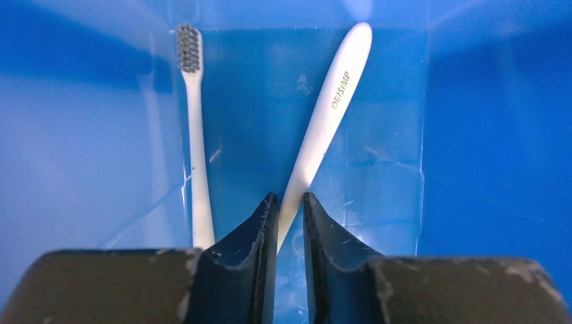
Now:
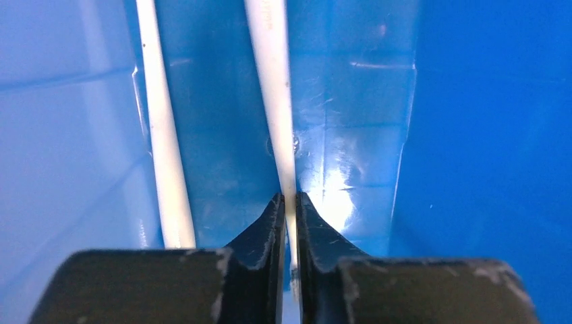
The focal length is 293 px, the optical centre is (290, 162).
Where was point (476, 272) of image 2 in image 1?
on the gripper
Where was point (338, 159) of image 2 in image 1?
hidden
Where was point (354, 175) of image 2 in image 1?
hidden
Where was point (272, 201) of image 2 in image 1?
on the gripper
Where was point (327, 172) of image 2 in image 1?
hidden
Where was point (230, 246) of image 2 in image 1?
on the gripper
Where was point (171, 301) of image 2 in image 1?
on the gripper
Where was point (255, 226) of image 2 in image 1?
on the gripper
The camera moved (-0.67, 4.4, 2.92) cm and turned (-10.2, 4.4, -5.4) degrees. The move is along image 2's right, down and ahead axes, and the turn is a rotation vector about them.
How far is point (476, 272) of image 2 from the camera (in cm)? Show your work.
Same point in image 1: it moves with the camera, so can't triangulate
Depth by eye: about 3.2 cm
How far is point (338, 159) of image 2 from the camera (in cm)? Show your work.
Same point in image 1: hidden, so can't triangulate
Depth by eye: about 15.1 cm
